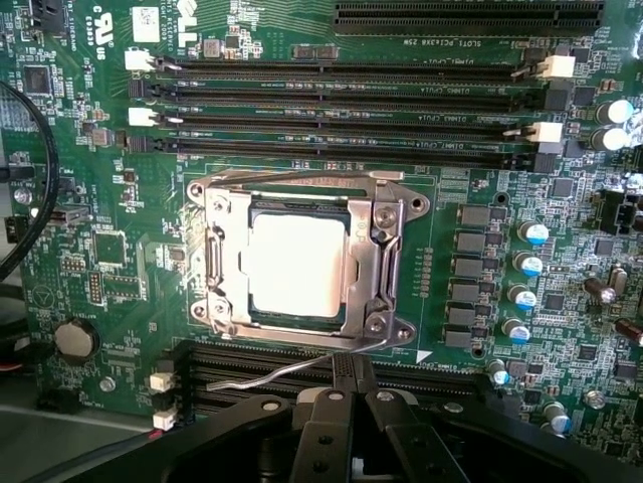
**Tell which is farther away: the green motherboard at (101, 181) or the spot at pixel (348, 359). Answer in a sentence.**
Of the green motherboard at (101, 181) and the spot at pixel (348, 359), the one farther from the camera is the green motherboard at (101, 181).

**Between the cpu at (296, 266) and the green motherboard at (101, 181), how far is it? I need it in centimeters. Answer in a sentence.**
Between the green motherboard at (101, 181) and the cpu at (296, 266), the distance is 9.8 centimeters.

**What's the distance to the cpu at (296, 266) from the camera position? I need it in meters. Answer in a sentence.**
From the lens, the cpu at (296, 266) is about 0.165 meters away.

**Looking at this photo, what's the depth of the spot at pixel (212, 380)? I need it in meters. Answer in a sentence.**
The distance between the lens and the spot at pixel (212, 380) is 0.188 meters.

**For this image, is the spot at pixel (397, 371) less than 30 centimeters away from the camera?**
Yes.

